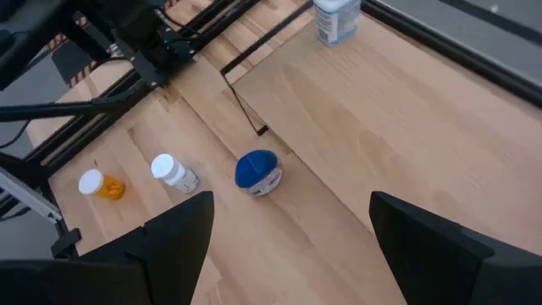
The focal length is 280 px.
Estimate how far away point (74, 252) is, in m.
0.507
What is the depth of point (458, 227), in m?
0.074
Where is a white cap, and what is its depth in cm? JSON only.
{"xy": [91, 181], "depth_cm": 47.5}
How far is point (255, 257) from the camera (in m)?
0.427
